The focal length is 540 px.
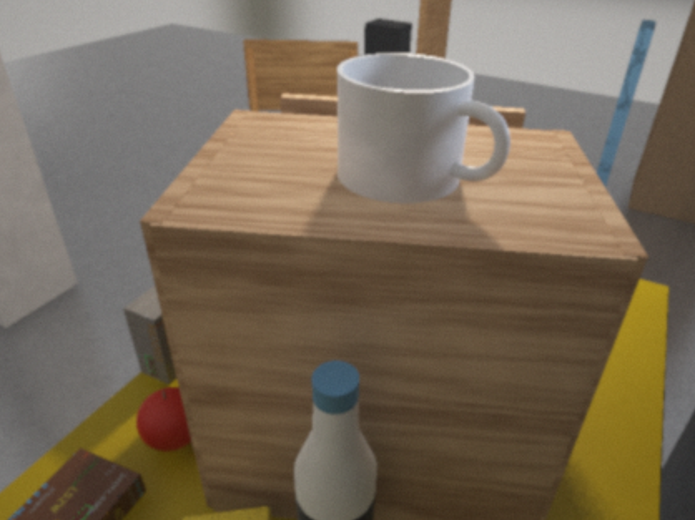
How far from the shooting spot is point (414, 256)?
1.082ft

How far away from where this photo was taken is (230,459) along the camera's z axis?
466 mm

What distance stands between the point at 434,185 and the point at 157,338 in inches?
15.04

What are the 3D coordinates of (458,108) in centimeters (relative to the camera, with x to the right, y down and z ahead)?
(7.1, -9.7, 34.2)

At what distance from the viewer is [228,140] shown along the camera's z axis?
45.1 cm

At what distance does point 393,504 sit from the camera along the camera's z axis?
18.89 inches

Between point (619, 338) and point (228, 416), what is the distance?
1.767 ft

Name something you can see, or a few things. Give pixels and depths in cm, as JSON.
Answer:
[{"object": "bottle", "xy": [335, 489], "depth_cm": 36.8}, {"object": "box", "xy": [78, 507], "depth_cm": 49.1}, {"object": "mug", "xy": [409, 127], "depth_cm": 33.6}]

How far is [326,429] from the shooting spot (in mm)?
351

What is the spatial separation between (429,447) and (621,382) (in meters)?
0.34

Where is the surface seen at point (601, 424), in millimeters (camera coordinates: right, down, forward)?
(286, 185, 596)

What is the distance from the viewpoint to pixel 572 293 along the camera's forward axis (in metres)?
0.33

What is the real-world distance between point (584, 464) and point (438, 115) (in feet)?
1.38

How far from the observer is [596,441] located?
0.58m

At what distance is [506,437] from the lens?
41.5cm
